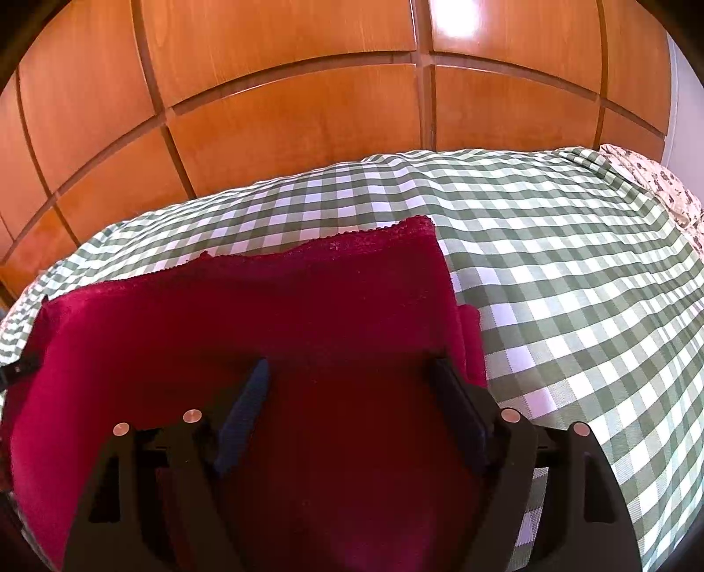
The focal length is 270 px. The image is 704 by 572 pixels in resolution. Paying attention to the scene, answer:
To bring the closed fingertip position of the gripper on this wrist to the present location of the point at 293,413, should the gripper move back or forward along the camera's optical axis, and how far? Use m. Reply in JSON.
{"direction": "back", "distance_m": 0.025}

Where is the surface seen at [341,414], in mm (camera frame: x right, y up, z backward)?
(-4, -49, -103)

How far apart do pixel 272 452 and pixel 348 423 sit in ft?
0.111

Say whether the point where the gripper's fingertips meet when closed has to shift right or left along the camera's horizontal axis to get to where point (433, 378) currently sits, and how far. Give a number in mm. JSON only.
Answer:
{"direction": "right", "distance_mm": 32}

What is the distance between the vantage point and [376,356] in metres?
0.117

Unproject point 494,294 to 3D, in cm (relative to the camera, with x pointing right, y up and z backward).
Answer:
(8.5, 0.0, -14.7)

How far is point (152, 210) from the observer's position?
37.4cm

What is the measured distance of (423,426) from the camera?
95 millimetres

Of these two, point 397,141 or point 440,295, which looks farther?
point 397,141

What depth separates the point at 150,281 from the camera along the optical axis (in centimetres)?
16.3

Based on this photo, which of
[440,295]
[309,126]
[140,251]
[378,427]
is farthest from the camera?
[309,126]

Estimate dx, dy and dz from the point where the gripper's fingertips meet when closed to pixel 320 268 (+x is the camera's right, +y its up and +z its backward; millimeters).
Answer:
(-19, 50, -18)

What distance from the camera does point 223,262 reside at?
0.158 m

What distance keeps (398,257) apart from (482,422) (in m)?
0.098

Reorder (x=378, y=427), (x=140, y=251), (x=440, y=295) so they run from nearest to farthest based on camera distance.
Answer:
(x=378, y=427) → (x=440, y=295) → (x=140, y=251)

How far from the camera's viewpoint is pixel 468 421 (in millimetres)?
74

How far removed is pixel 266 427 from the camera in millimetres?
100

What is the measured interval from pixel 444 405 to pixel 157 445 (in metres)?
0.101

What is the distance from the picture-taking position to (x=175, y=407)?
0.358 ft

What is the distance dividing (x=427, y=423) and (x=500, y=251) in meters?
0.133

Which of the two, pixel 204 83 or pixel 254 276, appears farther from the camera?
pixel 204 83

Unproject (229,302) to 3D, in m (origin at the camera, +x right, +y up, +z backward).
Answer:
(-0.070, -0.005, -0.143)

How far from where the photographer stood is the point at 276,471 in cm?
8.9

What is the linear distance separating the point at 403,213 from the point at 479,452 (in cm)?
17.9

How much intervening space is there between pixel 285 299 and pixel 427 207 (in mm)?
138

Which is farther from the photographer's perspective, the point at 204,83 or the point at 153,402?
the point at 204,83

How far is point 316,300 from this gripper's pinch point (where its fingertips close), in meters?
0.039
